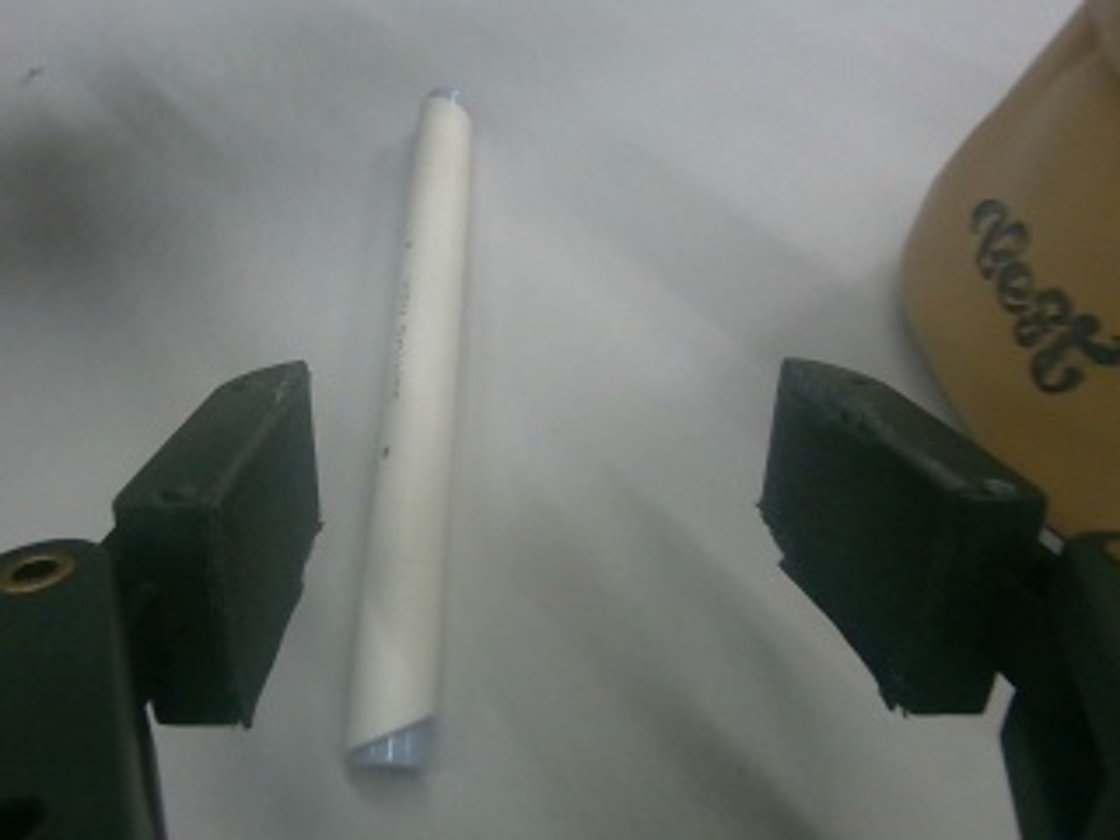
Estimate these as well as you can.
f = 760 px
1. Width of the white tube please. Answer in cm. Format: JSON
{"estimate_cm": 1.2}
